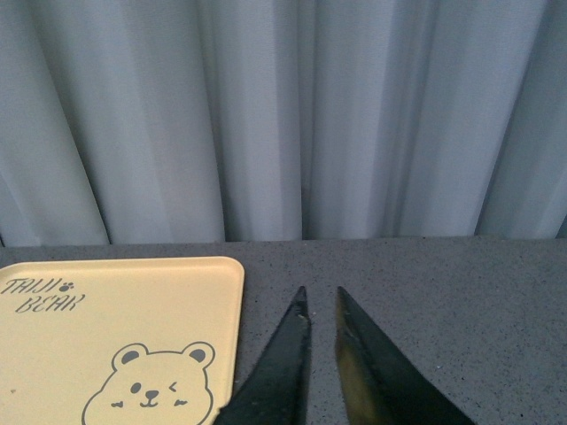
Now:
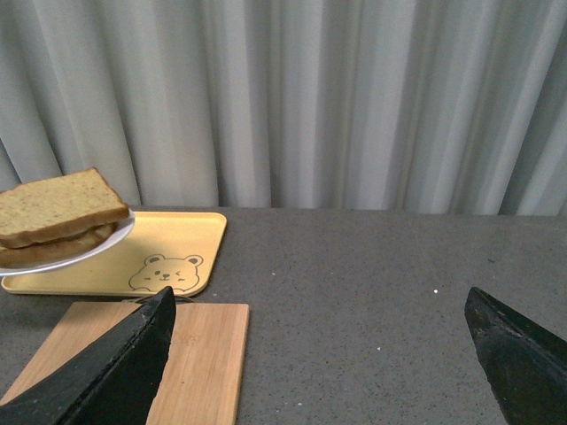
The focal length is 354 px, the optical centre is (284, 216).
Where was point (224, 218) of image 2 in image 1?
[239, 265]
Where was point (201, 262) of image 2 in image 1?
[212, 358]
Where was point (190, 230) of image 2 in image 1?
[187, 290]
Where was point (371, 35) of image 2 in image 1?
out of view
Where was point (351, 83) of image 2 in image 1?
[430, 48]
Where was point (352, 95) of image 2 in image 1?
[430, 66]
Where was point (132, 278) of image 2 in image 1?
[89, 404]
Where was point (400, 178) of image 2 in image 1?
[491, 189]
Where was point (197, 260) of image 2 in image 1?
[204, 354]
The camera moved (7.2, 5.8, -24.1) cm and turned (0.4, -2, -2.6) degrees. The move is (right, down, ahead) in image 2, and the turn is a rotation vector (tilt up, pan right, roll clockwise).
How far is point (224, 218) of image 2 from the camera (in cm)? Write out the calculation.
Match in image 1: (239, 265)
Lens distortion: small
With the camera's turn undone = (239, 265) rotated by (-0.4, 2, 2.6) degrees = (249, 266)
Parallax in y = 266 − 218 = 48 px
Pixels from centre = 266 − 216 = 50 px
Depth = (focal length × move down − pixels from centre × move ahead) ÷ parallax = (354 × 5.8 − 50 × (-24.1)) ÷ 48 = (2053.2 − (-1205)) ÷ 48 = 3258.2 ÷ 48 = 67.9 cm
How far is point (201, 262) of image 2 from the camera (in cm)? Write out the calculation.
Match in image 1: (212, 358)
Lens distortion: small
With the camera's turn undone = (212, 358) rotated by (-0.4, 2, 2.6) degrees = (218, 357)
Parallax in y = 357 − 262 = 95 px
Pixels from centre = 357 − 216 = 141 px
Depth = (focal length × move down − pixels from centre × move ahead) ÷ parallax = (354 × 5.8 − 141 × (-24.1)) ÷ 95 = (2053.2 − (-3398.1)) ÷ 95 = 5451.3 ÷ 95 = 57.4 cm
